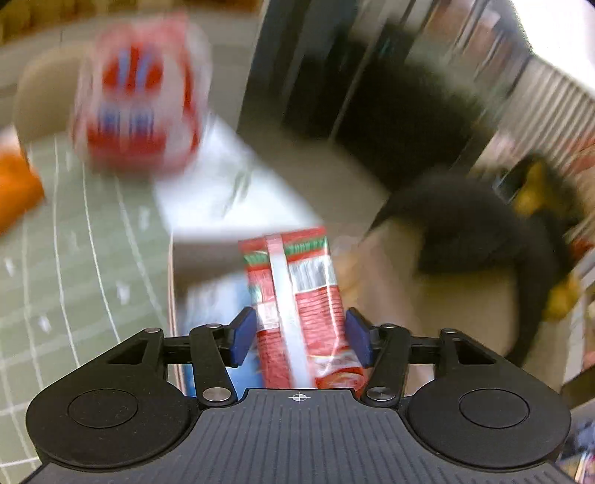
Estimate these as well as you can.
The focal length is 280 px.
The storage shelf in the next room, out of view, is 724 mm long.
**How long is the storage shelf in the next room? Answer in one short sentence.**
The storage shelf is 724 mm long.

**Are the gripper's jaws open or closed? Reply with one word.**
Open

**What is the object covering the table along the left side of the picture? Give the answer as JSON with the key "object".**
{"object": "green checked tablecloth"}

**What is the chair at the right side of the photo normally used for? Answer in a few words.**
Sitting on

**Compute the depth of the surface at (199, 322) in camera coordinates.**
Approximately 8.7 inches

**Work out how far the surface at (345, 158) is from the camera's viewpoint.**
Approximately 87.1 inches

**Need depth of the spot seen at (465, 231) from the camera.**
Approximately 18.6 inches

